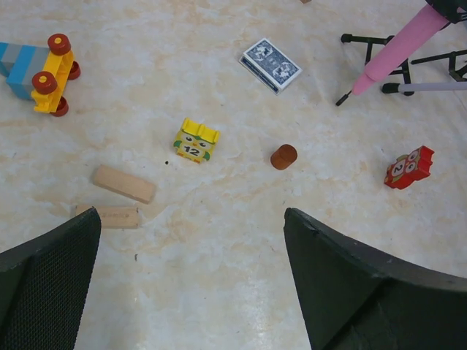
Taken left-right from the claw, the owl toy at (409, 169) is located 12.6 inches right.
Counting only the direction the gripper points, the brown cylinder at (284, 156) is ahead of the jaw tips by 9.0 inches.
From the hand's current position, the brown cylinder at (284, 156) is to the right.
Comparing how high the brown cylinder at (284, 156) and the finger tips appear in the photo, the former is higher.
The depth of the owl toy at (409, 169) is 18.1 inches.
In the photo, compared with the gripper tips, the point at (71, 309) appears lower.
